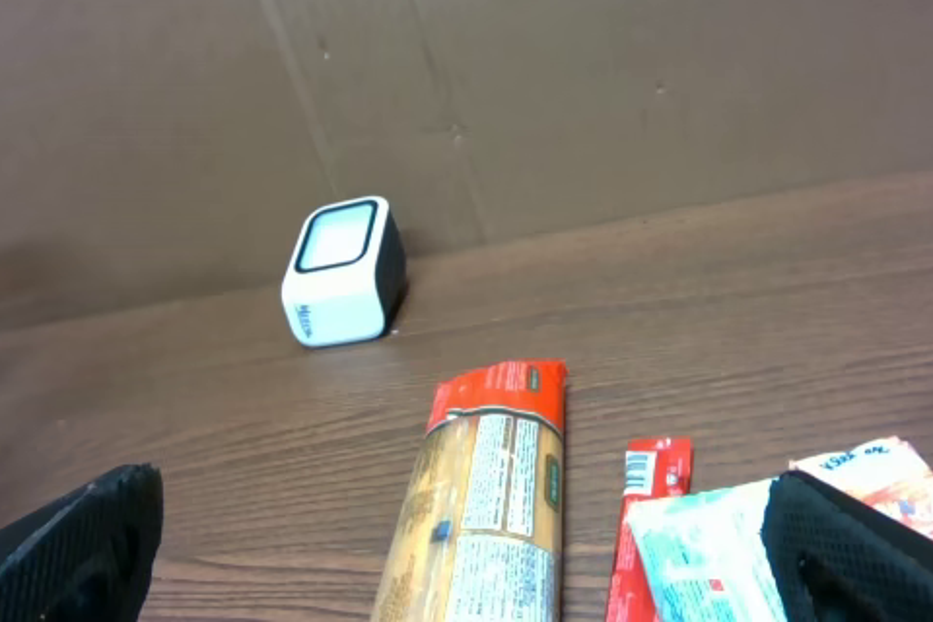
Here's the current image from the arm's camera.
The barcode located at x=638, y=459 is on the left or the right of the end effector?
From what I can see, right.
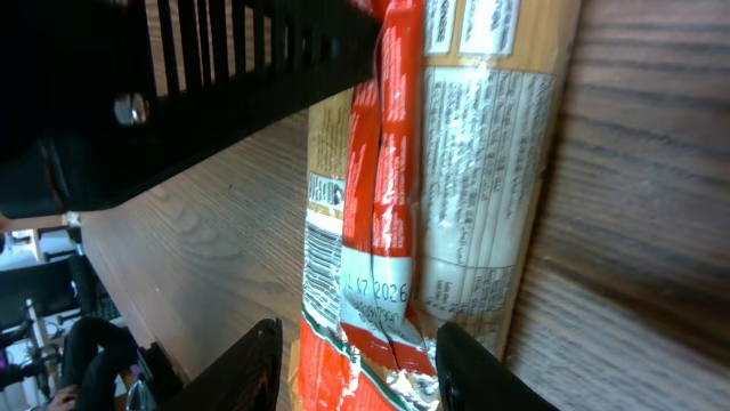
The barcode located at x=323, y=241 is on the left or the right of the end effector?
From what I can see, left.
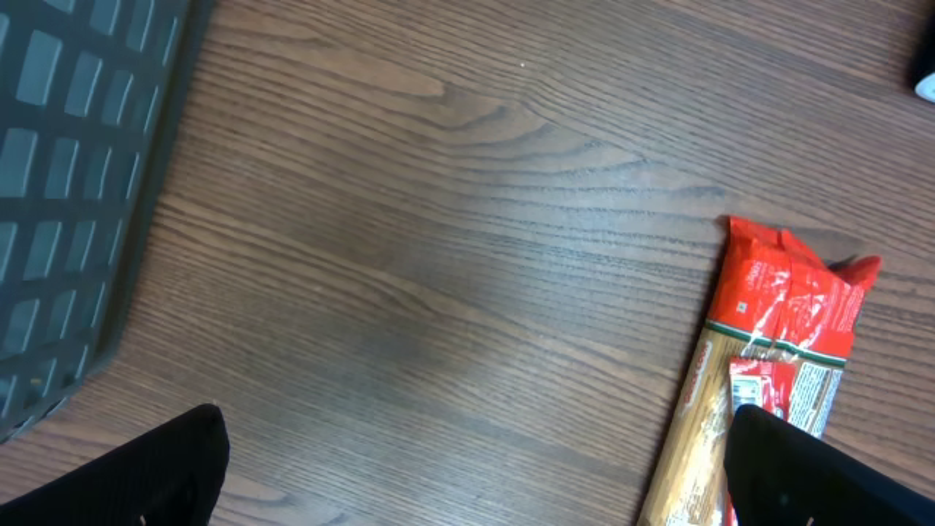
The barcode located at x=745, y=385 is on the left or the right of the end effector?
From what I can see, right.
